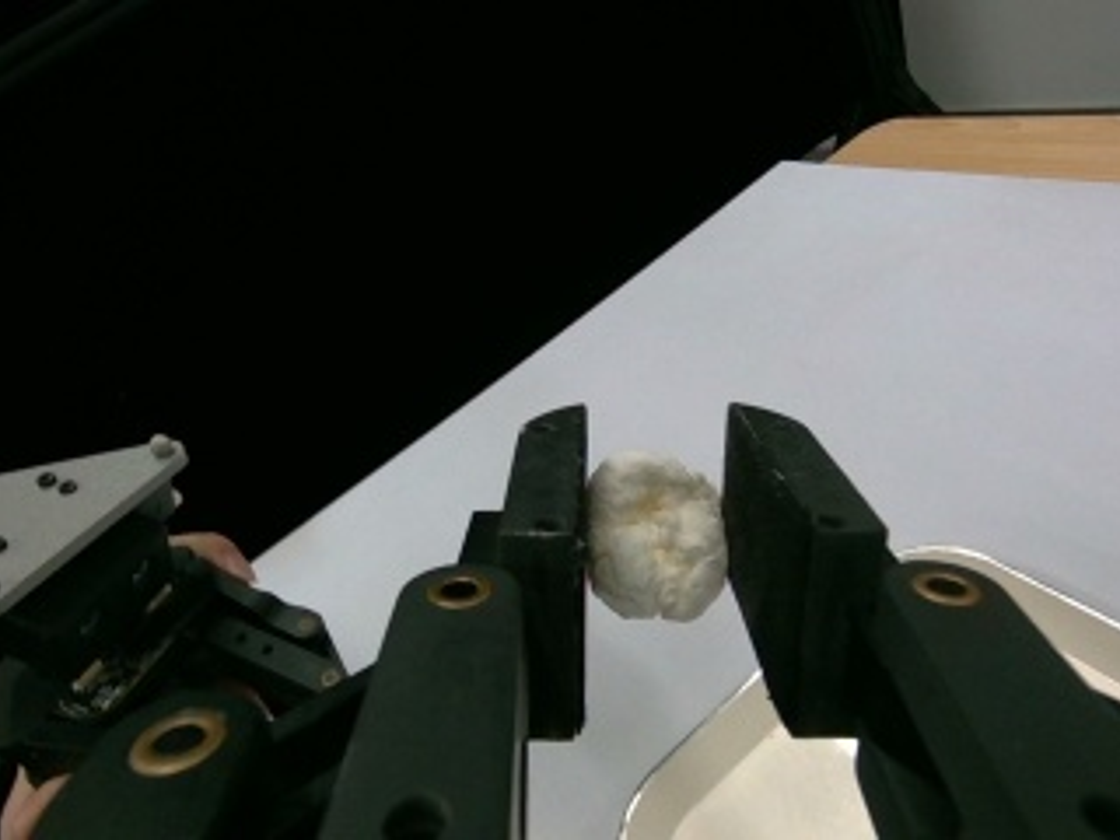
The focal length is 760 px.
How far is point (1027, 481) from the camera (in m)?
0.268
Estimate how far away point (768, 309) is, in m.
0.438
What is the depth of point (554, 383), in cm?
48.8
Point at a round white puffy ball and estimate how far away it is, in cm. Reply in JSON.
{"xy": [652, 533], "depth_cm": 8.7}
